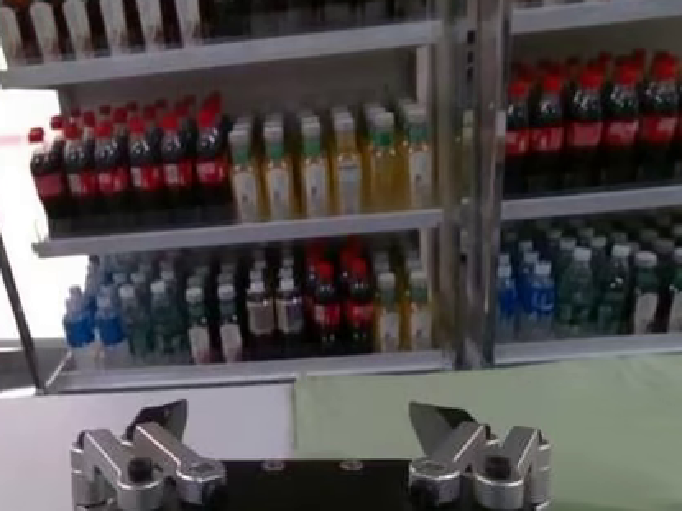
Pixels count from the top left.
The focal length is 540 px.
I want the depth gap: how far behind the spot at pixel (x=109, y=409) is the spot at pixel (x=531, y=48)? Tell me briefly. By about 94.7 centimetres.
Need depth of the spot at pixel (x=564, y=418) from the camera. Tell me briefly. Looks like 42.2 centimetres.
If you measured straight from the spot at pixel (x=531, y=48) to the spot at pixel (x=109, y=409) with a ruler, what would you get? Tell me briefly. 130.8 centimetres
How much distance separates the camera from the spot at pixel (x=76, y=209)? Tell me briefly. Approximately 111.6 centimetres.
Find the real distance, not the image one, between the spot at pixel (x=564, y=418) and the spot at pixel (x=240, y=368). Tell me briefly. Just about 89.8 centimetres.
